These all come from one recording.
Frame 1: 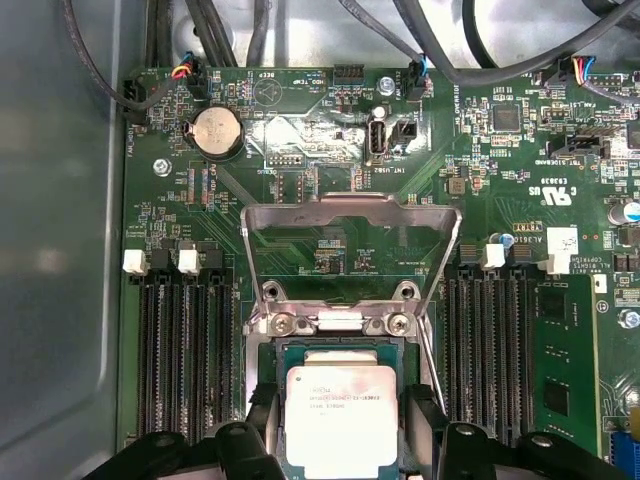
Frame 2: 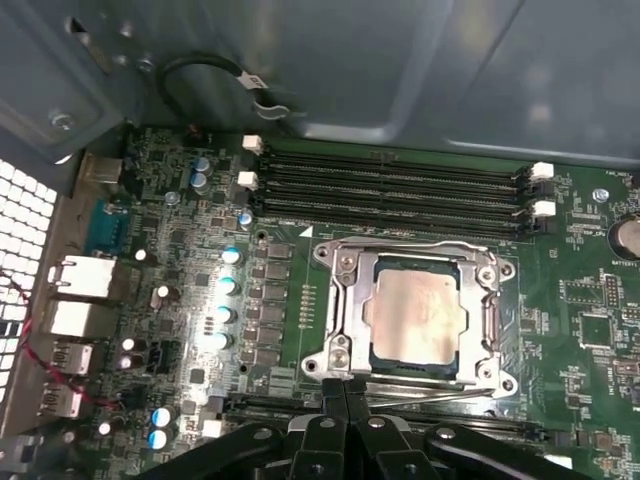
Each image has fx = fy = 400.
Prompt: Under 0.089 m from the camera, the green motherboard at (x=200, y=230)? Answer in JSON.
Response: {"estimate": false}

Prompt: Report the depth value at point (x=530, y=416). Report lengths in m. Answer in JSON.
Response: {"estimate_m": 0.185}

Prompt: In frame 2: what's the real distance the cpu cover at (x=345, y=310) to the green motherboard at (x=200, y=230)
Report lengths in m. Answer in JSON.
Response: {"estimate_m": 0.085}

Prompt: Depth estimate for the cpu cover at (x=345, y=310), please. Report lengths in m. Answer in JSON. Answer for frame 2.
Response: {"estimate_m": 0.191}

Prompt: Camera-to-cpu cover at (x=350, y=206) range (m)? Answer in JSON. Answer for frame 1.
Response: {"estimate_m": 0.166}

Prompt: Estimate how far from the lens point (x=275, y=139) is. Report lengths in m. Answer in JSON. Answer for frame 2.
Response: {"estimate_m": 0.217}

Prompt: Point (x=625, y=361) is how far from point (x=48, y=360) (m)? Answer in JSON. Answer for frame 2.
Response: {"estimate_m": 0.269}

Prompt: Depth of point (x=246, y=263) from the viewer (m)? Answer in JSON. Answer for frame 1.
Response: {"estimate_m": 0.166}

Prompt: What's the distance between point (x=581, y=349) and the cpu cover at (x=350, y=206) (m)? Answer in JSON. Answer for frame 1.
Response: {"estimate_m": 0.098}

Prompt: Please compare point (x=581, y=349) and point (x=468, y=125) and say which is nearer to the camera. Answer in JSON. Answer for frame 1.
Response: {"estimate": "point (x=581, y=349)"}

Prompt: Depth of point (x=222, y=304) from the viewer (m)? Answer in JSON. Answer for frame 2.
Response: {"estimate_m": 0.196}

